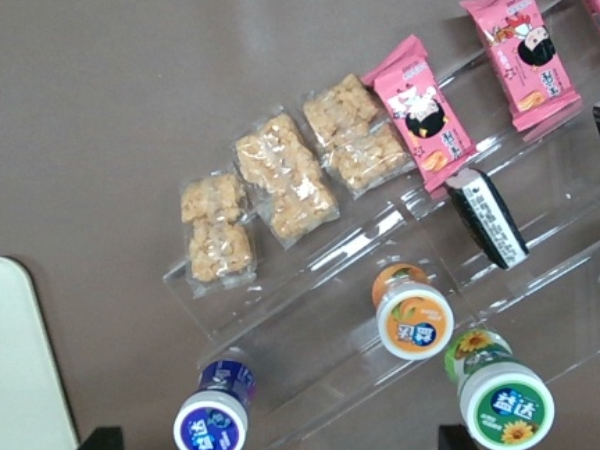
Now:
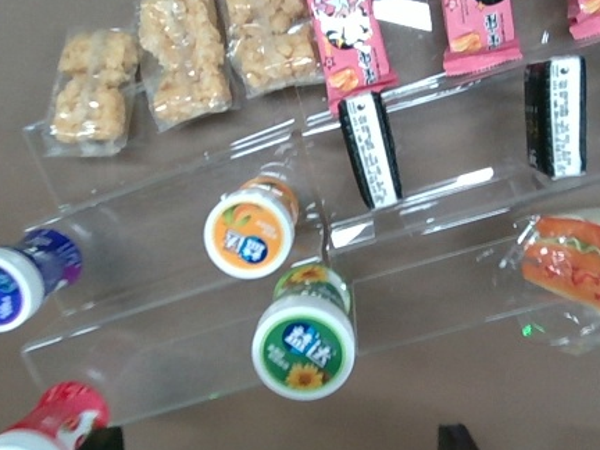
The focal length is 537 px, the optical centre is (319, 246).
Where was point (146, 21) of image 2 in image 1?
[245, 159]
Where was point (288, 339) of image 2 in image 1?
[496, 405]
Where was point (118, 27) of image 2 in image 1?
[218, 169]
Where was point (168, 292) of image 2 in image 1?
[317, 380]
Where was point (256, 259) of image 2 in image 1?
[427, 341]
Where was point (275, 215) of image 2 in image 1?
[436, 301]
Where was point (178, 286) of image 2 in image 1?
[324, 373]
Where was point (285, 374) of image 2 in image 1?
[500, 434]
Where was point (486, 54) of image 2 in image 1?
[549, 104]
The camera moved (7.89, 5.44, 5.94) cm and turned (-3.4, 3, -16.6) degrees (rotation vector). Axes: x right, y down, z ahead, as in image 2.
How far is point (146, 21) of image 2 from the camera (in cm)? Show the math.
In image 1: (245, 159)
Lens distortion: small
Without the rotation = (245, 159) rotated by (3.4, -3, 16.6) degrees = (249, 104)
Shift in x = 249 - 146 = 103 px
Pixels from centre = 249 - 319 = -70 px
Depth = (focal length · move right - pixels from centre · move ahead) / shift = (537 · 7.89 - (-70) · 5.94) / 103 = (4236.93 - (-415.8)) / 103 = 4652.73 / 103 = 45.2 cm
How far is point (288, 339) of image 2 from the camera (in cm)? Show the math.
In image 1: (496, 405)
Lens distortion: small
Without the rotation = (496, 405) rotated by (3.4, -3, 16.6) degrees = (417, 408)
Shift in x = 417 - 288 = 129 px
Pixels from centre = 417 - 319 = 98 px
Depth = (focal length · move right - pixels from centre · move ahead) / shift = (537 · 7.89 - 98 · 5.94) / 129 = (4236.93 - 582.12) / 129 = 3654.81 / 129 = 28.3 cm
